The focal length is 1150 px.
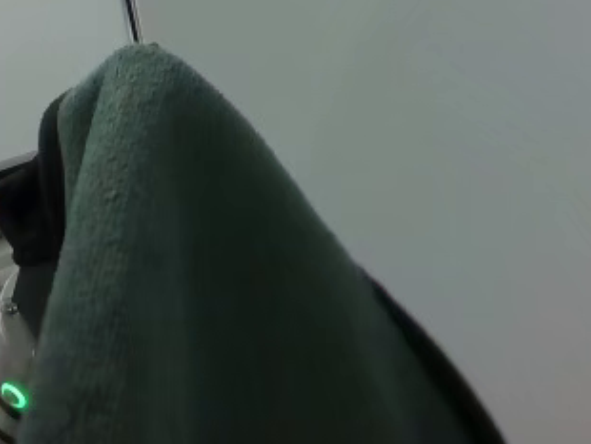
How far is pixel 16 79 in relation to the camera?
2.830ft

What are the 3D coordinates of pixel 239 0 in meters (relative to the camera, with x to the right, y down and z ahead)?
(-0.043, -0.171, 0.882)

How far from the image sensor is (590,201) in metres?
0.867

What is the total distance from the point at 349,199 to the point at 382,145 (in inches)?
1.93

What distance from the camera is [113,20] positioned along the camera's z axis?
34.47 inches

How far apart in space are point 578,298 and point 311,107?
0.242 m

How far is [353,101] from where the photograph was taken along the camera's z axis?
2.855 ft

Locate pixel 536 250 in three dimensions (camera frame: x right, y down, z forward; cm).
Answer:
(17.8, 2.1, 85.3)

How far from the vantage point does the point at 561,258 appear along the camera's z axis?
2.801ft

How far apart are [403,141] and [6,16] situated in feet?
1.033

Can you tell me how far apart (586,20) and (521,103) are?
0.091m

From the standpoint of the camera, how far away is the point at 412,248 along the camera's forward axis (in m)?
0.846

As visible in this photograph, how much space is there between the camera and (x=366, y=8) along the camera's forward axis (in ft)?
2.913

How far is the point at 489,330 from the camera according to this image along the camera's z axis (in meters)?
0.835

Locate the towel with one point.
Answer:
[235, 412]
